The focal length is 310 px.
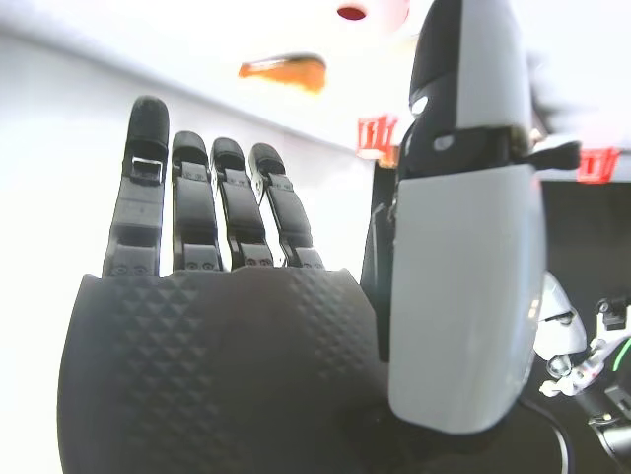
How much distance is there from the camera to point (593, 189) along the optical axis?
1.954 ft

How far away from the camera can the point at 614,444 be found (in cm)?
34.7
